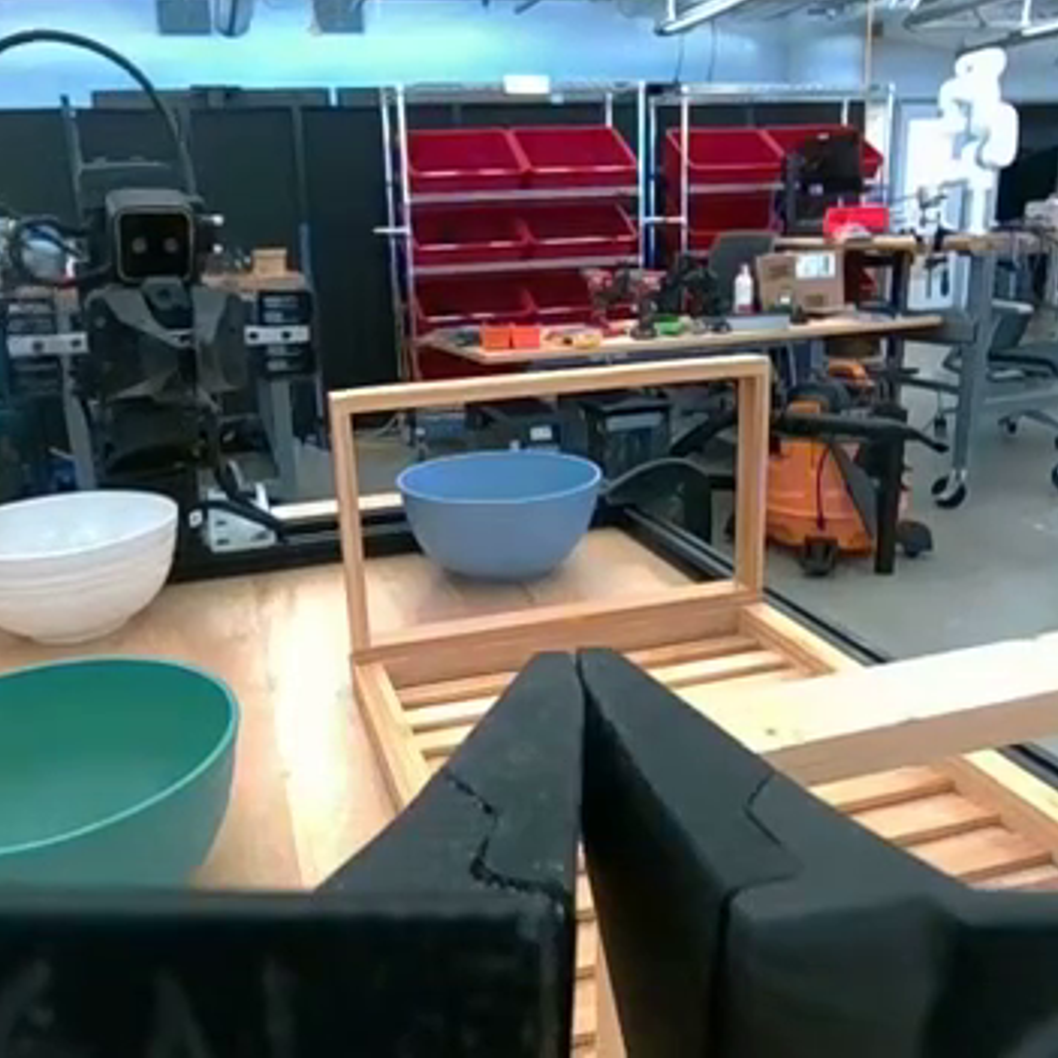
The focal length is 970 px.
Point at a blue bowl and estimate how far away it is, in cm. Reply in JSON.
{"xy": [504, 525], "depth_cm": 66.7}
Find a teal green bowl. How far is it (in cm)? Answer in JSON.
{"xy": [40, 782], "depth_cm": 42.4}
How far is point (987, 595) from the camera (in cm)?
275.1
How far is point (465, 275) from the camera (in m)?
4.093
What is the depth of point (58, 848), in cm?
30.0
